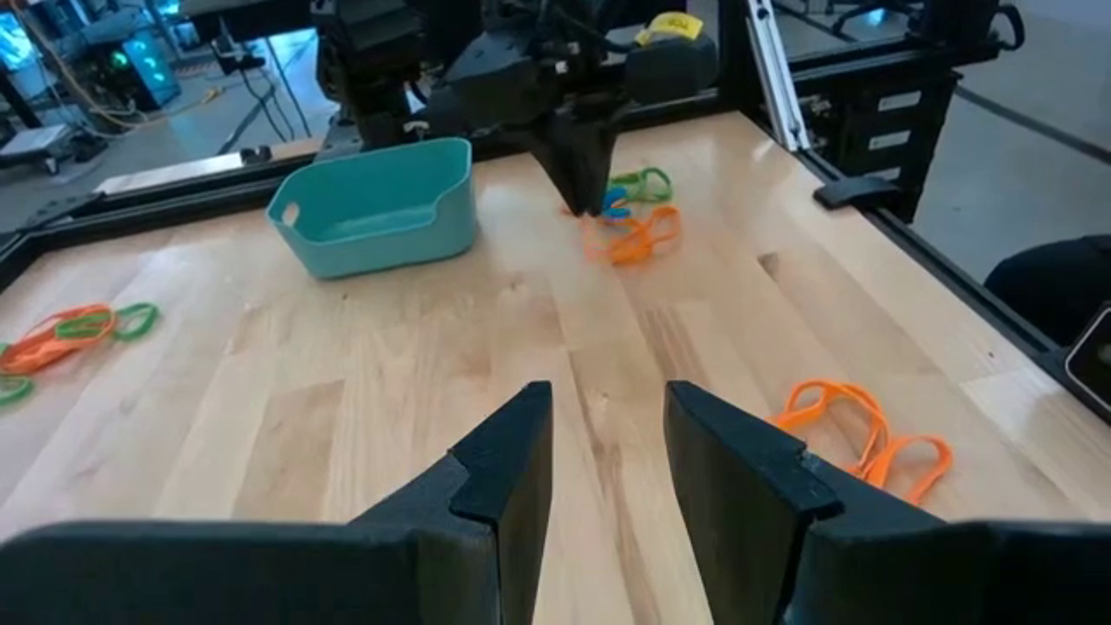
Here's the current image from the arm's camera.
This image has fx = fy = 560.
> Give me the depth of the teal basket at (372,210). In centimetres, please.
It's 49.0 cm away.
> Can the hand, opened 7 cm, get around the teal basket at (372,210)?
nope
